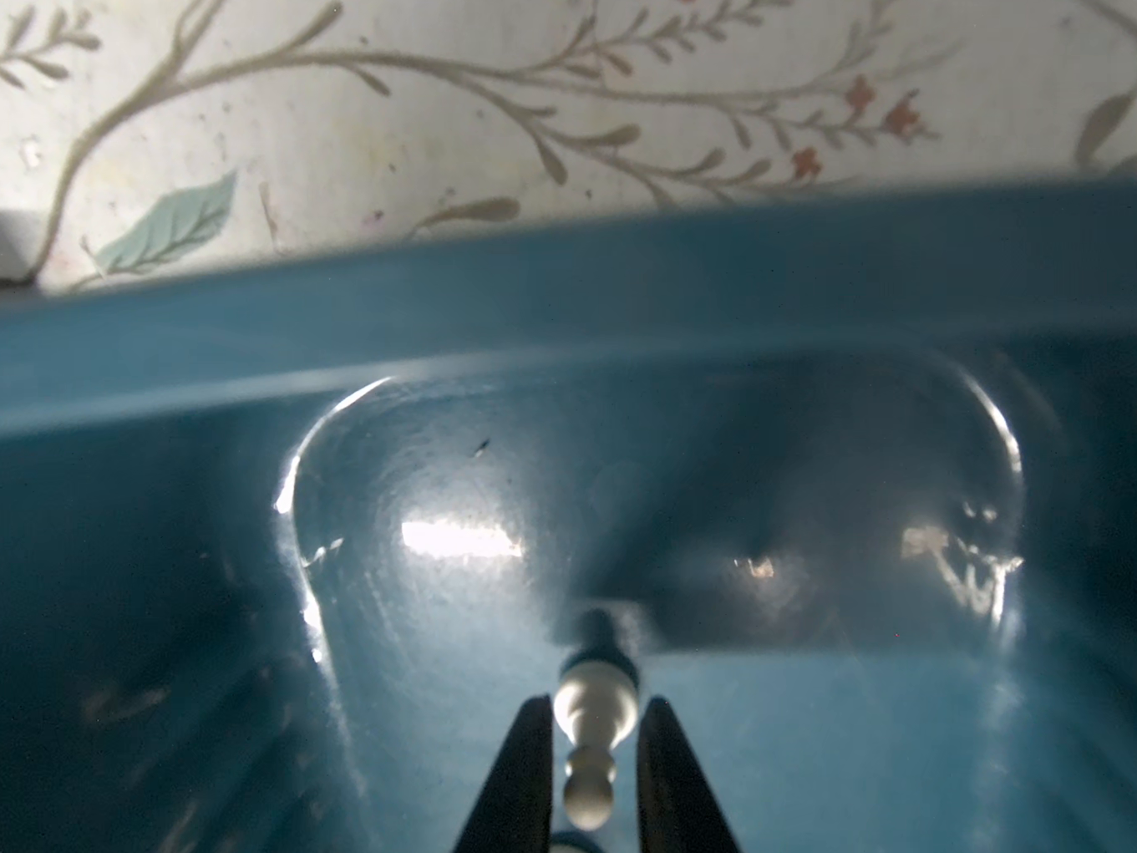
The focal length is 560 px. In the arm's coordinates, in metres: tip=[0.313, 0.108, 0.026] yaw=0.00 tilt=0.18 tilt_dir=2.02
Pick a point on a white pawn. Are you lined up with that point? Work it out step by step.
White pawn: at (595, 703)
Where the gripper would land: (591, 731)
Error right in the image ≈ 0.000 m
Error up in the image ≈ -0.001 m
Image right, in the arm's axes = (cos(yaw), sin(yaw)) = (cos(0.00), sin(0.00)) = (1.000, 0.000)
Image up, in the arm's axes = (-sin(yaw), cos(yaw)) = (0.000, 1.000)
Move = error right · image right + error up · image up = 0.000 · (1.000, 0.000) + (-0.001) · (0.000, 1.000) = (0.000, -0.001) m
Goal = tip + move = (0.313, 0.108) + (0.000, -0.001) = (0.313, 0.107) m
Distance to move = √(0.000² + (-0.001)²) = 0.001 m
Lined up (within 0.02 m)? 0.001 < 0.02, so yes
